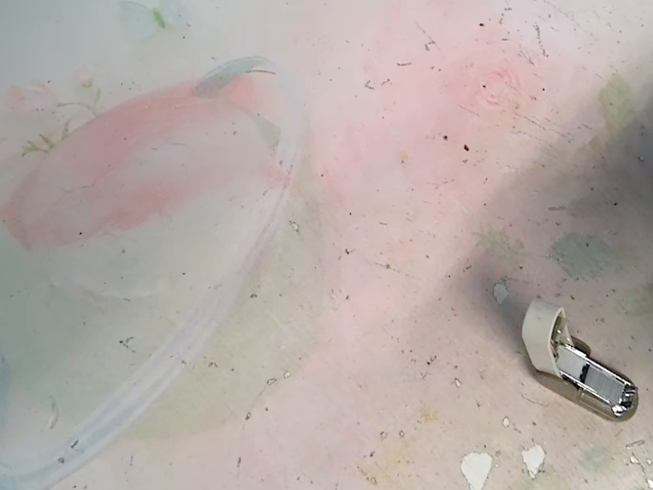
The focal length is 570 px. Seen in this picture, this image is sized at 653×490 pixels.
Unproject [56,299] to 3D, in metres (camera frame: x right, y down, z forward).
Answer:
(-0.147, 0.028, 0.360)

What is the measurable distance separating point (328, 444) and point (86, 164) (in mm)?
217

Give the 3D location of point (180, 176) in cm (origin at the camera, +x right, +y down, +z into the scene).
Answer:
(-8.7, -4.0, 38.1)

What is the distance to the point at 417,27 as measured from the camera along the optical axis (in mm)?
412

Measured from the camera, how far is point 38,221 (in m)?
0.373

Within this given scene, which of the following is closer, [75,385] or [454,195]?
[75,385]

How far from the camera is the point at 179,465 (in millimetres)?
333

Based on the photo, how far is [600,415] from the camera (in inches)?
13.07

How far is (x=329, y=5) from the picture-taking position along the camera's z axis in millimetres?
418

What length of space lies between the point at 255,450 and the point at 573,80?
0.317 metres

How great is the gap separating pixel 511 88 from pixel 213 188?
21.5 cm

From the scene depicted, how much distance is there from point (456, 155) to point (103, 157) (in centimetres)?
22.3

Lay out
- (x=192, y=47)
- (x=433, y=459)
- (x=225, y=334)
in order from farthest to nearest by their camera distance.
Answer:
(x=192, y=47) > (x=225, y=334) > (x=433, y=459)

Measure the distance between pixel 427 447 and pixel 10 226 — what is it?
0.270 metres

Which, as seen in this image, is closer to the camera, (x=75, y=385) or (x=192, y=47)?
(x=75, y=385)

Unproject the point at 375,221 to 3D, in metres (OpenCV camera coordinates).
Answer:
(0.034, -0.014, 0.371)

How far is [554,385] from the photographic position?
334 millimetres

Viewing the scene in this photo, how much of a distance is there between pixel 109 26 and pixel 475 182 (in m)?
0.263

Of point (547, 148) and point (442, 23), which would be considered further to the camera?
point (442, 23)

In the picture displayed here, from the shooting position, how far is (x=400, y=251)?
0.365 metres

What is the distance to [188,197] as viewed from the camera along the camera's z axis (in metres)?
0.377

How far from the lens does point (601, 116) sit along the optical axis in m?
0.391

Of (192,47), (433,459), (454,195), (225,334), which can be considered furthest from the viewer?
(192,47)
